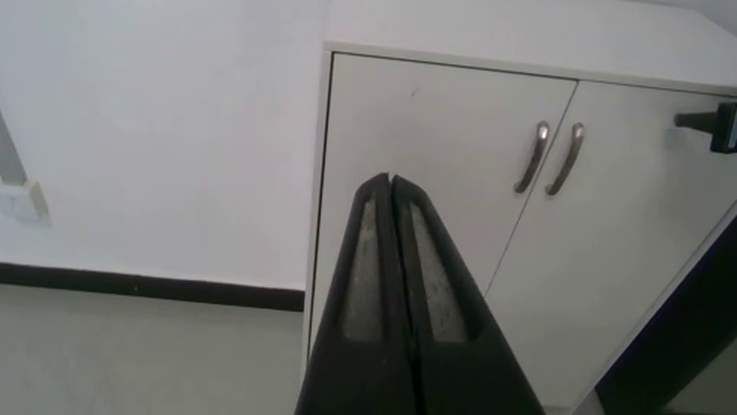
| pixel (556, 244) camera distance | 607 millimeters |
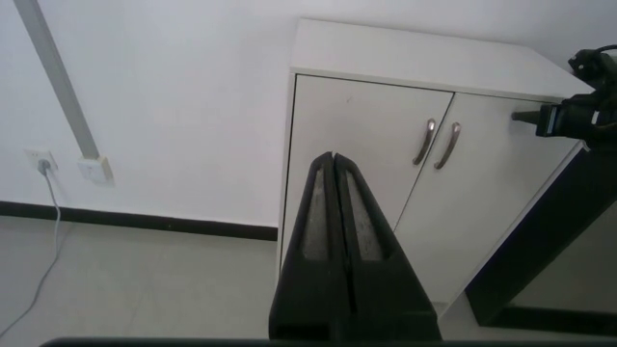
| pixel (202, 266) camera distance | 1001 millimeters |
